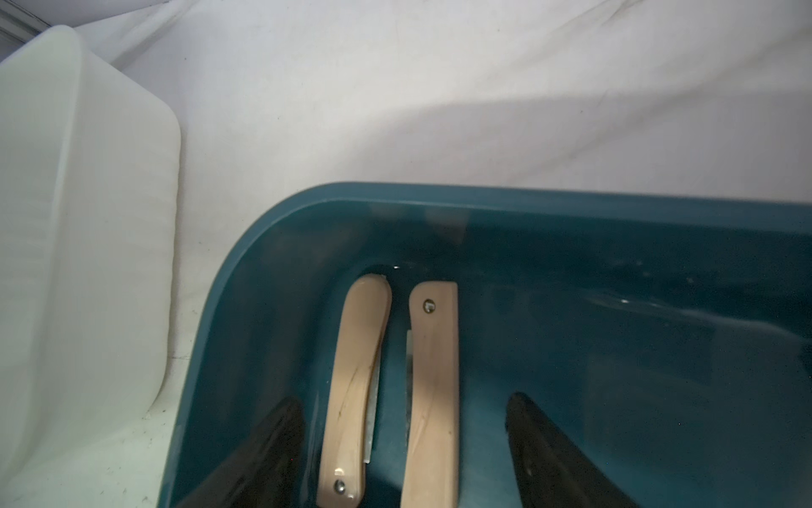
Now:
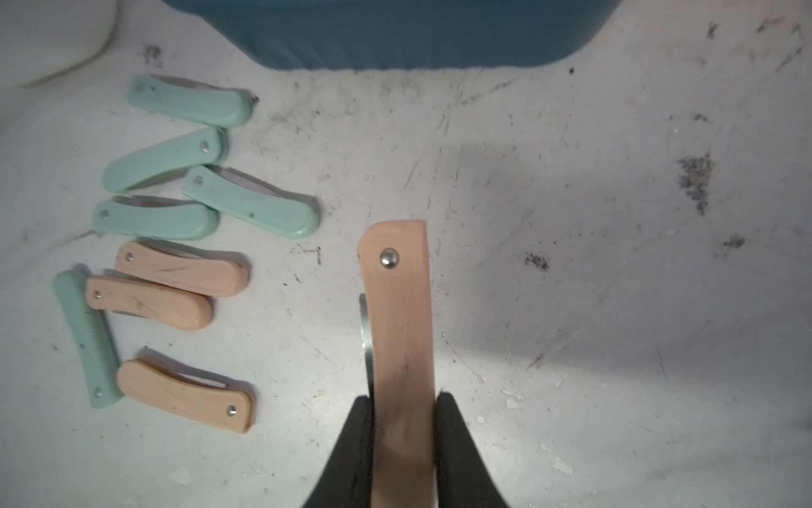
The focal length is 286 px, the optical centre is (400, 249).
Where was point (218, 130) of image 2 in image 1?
out of view
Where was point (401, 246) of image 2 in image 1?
moved
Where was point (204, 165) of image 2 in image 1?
out of view
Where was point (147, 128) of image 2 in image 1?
out of view
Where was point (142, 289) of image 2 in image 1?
out of view
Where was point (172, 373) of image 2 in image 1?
out of view
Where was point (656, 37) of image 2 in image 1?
out of view
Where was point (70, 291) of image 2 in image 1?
out of view
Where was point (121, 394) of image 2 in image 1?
out of view
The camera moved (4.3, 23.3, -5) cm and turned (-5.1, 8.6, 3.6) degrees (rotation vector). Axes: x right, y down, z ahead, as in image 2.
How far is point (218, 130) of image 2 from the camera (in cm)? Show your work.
In image 1: out of view, so can't triangulate
Depth ≈ 19.2 cm
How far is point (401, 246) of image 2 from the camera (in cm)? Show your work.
In image 1: it moved, so can't triangulate
Depth ≈ 8.7 cm
